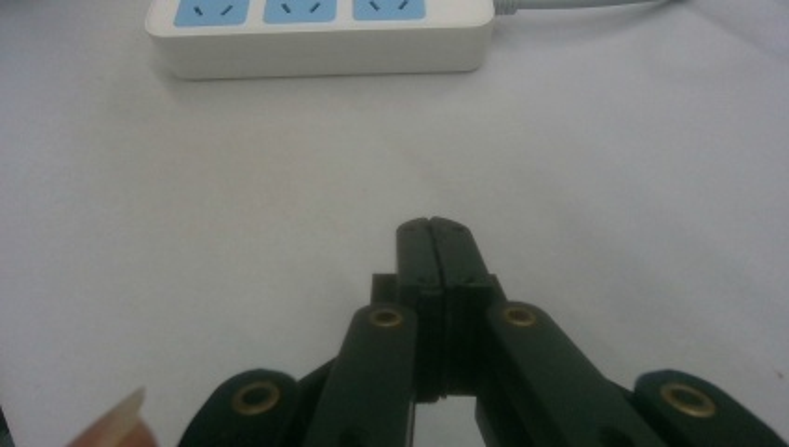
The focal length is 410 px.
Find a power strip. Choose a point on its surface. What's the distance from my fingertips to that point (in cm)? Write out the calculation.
Where the fingertips would meet: at (425, 246), depth ≈ 11.2 cm
Power strip: at (220, 38), depth ≈ 18.7 cm
Ahead = object depth - fingertip depth = 18.7 - 11.2 = 7.5 cm
Right of the fingertips ≈ -8.9 cm
Down from the fingertips ≈ -9.2 cm
Straight-line distance = √(ahead² + right² + down²) = √(7.5² + (-8.9)² + (-9.2)²) = 14.8 cm
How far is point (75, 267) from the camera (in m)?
0.166
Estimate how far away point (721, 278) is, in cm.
16.3
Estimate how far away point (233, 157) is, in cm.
19.0
